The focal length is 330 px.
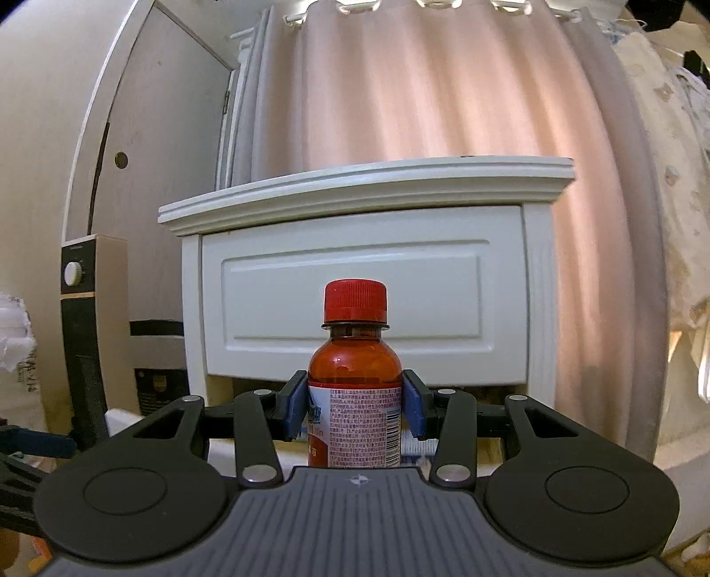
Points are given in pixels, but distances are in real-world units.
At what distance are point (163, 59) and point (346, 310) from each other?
1.07m

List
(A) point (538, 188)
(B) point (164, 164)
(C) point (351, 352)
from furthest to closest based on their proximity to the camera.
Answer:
(B) point (164, 164)
(A) point (538, 188)
(C) point (351, 352)

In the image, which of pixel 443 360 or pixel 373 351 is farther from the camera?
pixel 443 360

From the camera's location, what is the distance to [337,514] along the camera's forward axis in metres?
0.05

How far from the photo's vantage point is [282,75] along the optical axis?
0.91 meters

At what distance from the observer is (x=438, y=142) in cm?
78.9

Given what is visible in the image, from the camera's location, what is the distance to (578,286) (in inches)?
28.98

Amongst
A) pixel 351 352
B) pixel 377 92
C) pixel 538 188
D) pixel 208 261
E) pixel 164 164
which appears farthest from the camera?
pixel 377 92

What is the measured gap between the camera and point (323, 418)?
0.392ft

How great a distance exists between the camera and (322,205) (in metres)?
0.35

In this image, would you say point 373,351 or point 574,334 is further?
point 574,334

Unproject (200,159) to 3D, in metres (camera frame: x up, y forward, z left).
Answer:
(0.461, 0.916, 0.507)

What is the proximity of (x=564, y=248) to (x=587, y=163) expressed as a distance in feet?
0.85

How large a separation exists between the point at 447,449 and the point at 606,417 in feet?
3.05

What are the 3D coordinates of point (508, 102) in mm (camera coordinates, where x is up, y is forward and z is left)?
(561, 736, -428)

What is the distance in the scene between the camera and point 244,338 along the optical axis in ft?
1.31

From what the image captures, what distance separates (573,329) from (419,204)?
650mm

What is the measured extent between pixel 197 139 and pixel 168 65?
28.2 cm

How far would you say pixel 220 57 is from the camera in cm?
92.2

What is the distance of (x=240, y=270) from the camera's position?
39.8 cm

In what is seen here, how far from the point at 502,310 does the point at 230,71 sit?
132.1cm

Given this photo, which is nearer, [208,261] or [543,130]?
[208,261]

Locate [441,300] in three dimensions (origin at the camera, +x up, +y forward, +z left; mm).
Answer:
(0, 337, -88)
